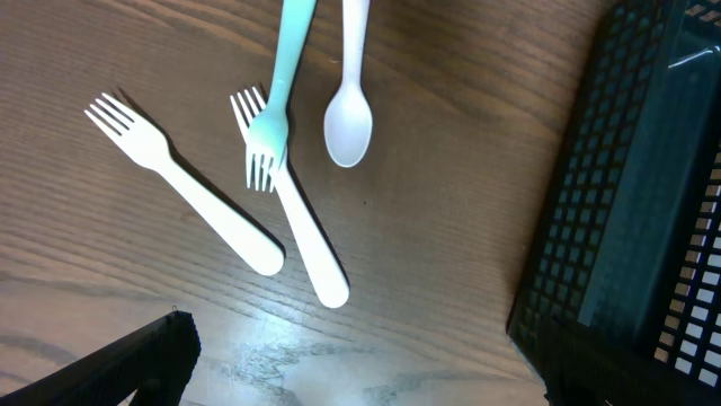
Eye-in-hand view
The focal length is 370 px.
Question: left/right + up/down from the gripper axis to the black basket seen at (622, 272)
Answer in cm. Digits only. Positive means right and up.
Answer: [19.8, -9.6]

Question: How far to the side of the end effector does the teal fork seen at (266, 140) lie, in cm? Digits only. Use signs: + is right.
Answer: -6.3

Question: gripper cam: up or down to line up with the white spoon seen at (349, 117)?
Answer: up

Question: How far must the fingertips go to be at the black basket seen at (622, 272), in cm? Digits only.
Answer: 26.9

